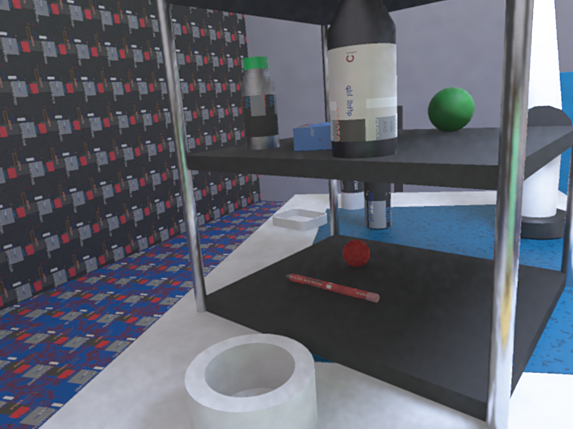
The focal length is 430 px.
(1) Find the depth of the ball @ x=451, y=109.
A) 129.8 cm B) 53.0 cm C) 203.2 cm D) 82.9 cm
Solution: B)
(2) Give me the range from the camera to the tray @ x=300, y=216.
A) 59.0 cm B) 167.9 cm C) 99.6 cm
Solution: C)
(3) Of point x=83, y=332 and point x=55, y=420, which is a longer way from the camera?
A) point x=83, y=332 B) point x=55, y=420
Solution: A)
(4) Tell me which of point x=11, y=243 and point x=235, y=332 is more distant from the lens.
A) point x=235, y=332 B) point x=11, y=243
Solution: B)
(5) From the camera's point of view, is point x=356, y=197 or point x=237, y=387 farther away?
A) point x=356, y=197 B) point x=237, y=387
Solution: A)
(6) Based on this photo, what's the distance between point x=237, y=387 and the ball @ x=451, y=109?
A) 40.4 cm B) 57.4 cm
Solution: A)
